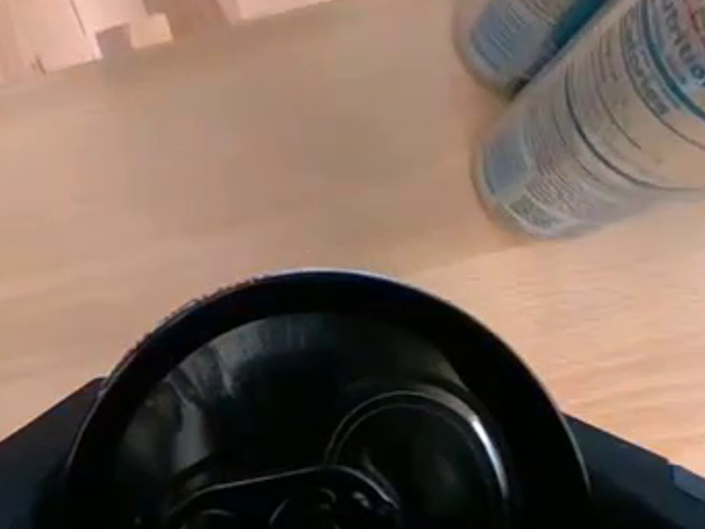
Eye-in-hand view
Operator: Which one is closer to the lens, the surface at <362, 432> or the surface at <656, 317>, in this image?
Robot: the surface at <362, 432>
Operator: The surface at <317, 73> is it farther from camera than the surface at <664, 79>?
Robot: yes
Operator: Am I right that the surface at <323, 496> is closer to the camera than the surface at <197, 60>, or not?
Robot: yes
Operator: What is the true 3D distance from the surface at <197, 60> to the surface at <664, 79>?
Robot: 16.1 centimeters
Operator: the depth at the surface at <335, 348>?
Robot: 7.1 centimeters
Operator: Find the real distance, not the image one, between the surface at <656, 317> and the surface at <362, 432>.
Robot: 21.3 centimeters
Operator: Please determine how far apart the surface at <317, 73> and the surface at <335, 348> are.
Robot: 19.7 centimeters
